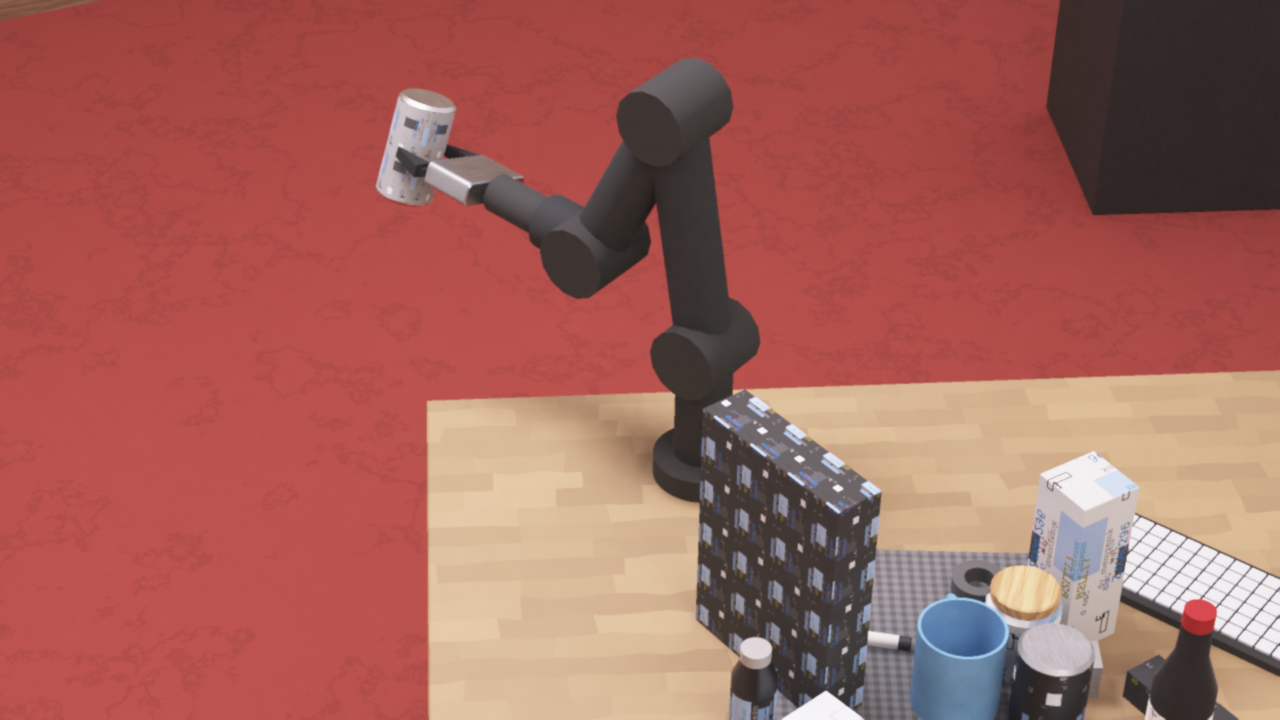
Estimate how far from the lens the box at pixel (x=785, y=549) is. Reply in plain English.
Maybe 2.27 metres.
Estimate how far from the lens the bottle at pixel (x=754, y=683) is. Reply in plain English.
Maybe 2.26 metres.
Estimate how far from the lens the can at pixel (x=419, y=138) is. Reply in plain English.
Maybe 2.66 metres.
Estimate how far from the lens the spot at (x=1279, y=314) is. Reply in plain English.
Maybe 4.07 metres.
